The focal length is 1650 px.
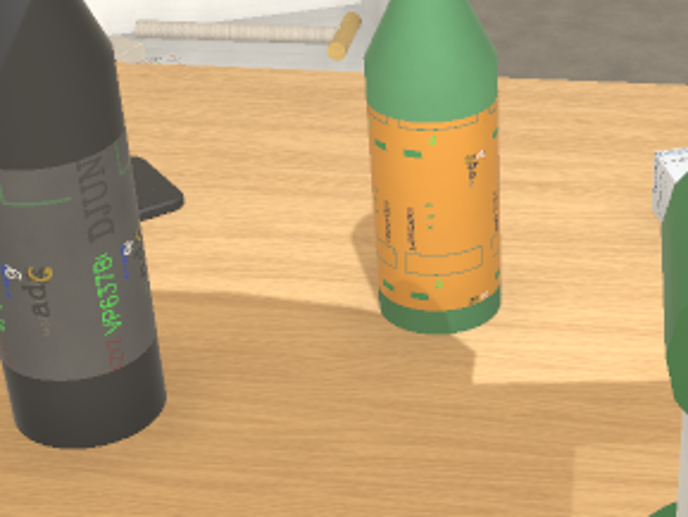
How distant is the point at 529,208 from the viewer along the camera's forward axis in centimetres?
98.5

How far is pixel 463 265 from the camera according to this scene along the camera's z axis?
852 millimetres

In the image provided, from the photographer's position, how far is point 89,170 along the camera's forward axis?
29.10 inches

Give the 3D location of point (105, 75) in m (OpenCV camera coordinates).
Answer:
(-0.103, -0.079, 0.734)

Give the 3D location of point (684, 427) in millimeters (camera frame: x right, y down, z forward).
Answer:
(128, 63, 610)

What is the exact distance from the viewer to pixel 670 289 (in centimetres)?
56.8

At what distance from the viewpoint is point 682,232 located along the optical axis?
0.578m

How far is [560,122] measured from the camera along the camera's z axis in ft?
3.555

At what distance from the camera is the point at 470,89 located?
80.7cm

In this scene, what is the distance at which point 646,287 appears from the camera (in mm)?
899

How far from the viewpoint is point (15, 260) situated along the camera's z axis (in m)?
0.754
